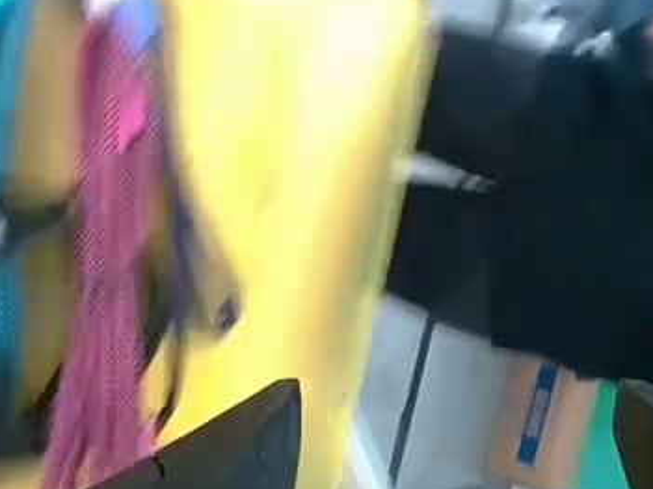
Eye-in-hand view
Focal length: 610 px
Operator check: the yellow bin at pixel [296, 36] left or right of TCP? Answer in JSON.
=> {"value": "left"}
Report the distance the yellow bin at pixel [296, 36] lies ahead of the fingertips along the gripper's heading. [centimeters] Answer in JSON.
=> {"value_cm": 19.5}
